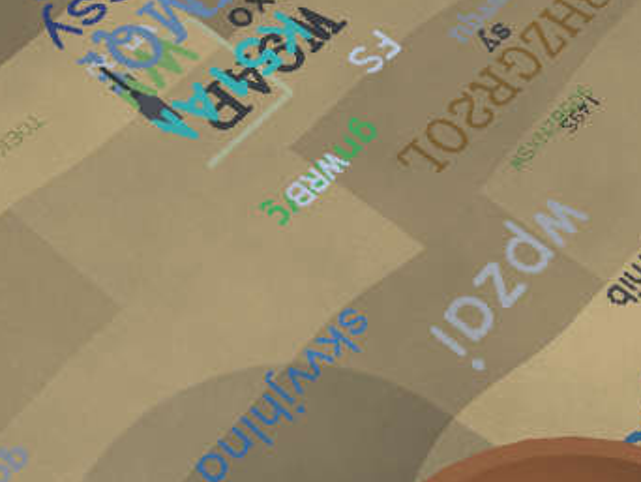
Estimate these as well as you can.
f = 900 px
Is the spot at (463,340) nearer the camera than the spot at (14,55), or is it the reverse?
the spot at (463,340)

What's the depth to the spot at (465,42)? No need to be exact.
roughly 22 centimetres

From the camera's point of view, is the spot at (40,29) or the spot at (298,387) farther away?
the spot at (40,29)

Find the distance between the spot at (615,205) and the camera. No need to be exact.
roughly 20 centimetres

